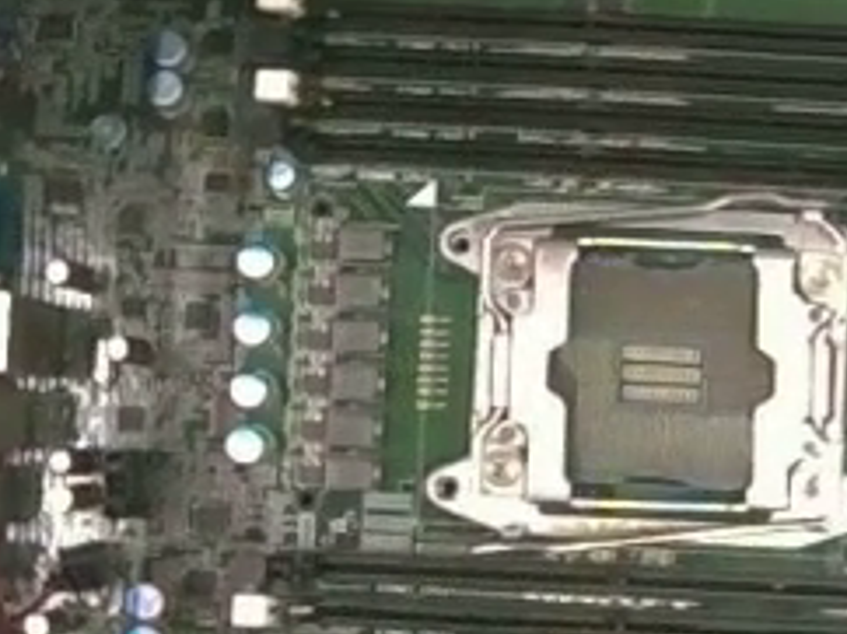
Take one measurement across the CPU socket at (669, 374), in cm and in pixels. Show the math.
Real span ~ 8.3 cm
Edge pixels: (477, 369), (844, 379)
Span in pixels = sqrt((844 - 477)**2 + (379 - 369)**2) = 367 px
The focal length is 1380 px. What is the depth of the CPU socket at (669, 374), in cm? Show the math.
Distance from the camera = focal length * real span / span in pixels = 1380 * 8.3 / 367 = 31.2 cm
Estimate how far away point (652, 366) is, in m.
0.31
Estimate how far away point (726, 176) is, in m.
0.32
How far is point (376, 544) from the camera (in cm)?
31.6
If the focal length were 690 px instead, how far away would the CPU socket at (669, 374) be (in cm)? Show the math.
Distance from the camera = focal length * real span / span in pixels = 690 * 8.3 / 367 = 15.6 cm
